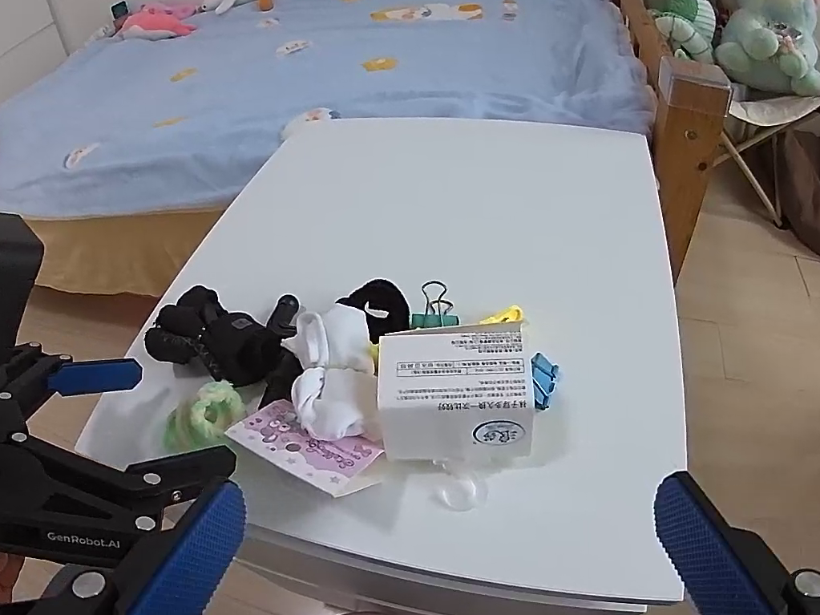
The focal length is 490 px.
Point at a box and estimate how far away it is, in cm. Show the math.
Pixel: (457, 396)
Edges: (377, 398), (533, 391)
Apparent span = √((533 - 377)² + (398 - 391)²) = 156 px
True span ≈ 6.4 cm
Depth = focal length · true span / apparent span = 490 · 6.4 / 156 = 20.1 cm
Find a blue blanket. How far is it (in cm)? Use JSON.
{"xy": [136, 124], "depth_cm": 70.8}
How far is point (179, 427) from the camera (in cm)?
22.3
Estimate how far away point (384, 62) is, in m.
0.77
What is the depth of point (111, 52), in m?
1.15
